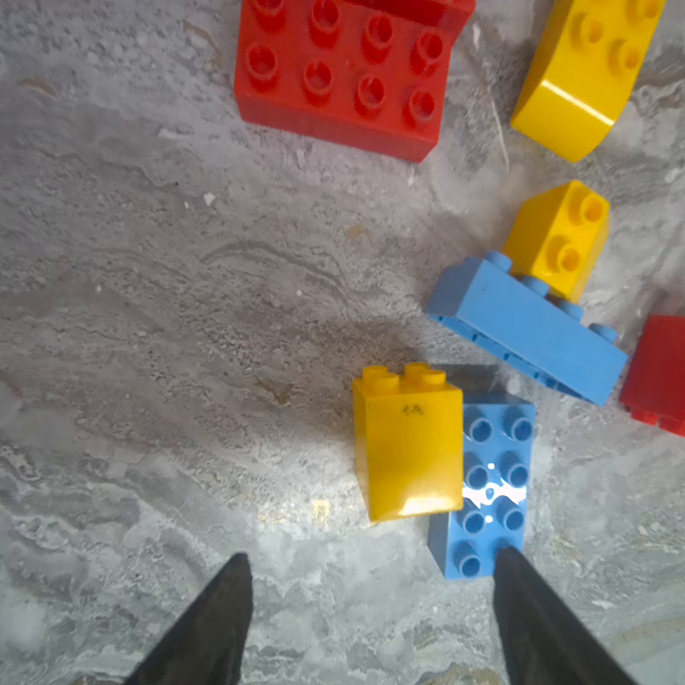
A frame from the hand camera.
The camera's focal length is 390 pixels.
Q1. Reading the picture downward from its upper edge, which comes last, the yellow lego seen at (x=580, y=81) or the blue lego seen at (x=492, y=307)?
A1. the blue lego

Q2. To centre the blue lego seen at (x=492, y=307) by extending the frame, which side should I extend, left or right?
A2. right

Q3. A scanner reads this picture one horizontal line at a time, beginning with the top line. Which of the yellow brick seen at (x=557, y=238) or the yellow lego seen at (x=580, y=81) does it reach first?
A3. the yellow lego

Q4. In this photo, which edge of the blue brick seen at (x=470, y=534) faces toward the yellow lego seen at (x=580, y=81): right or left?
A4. right

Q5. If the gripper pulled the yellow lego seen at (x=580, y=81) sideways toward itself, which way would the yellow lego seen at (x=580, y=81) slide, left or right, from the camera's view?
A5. left

